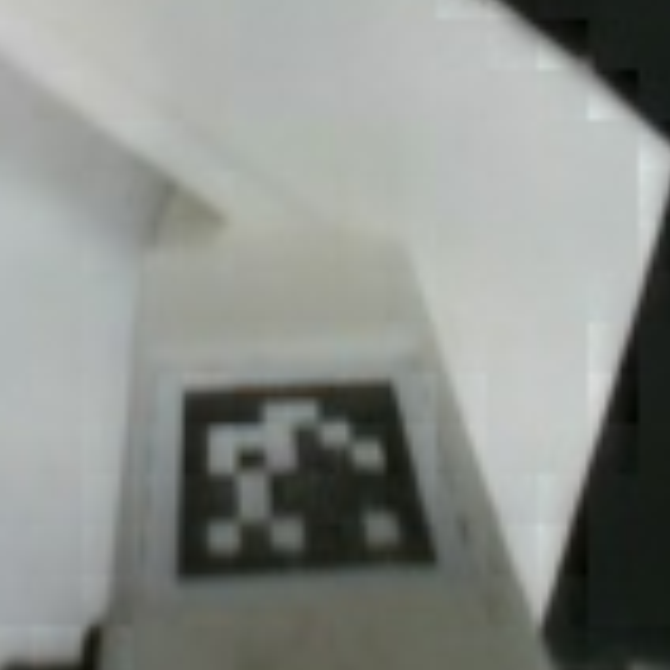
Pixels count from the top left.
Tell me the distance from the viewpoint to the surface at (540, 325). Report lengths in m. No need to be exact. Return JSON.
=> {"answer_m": 0.13}
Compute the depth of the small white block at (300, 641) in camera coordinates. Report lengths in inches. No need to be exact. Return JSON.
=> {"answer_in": 3}
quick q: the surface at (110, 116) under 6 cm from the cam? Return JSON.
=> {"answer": false}
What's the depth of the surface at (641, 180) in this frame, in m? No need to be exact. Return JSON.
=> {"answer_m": 0.13}
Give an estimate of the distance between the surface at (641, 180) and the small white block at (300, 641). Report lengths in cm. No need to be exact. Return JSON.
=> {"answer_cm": 7}
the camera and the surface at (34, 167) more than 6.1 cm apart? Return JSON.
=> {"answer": true}
